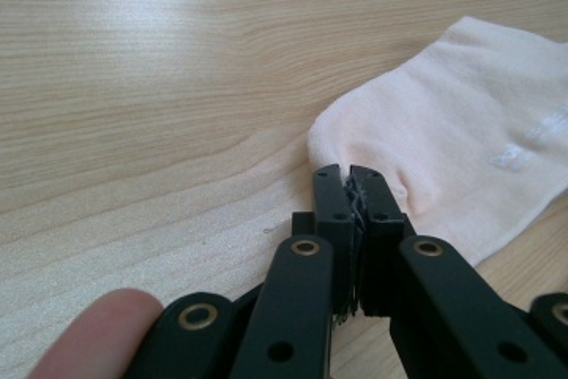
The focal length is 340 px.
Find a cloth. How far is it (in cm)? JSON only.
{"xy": [486, 122], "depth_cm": 16.7}
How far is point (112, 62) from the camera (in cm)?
11.8
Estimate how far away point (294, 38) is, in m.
0.15
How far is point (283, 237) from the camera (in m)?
0.11
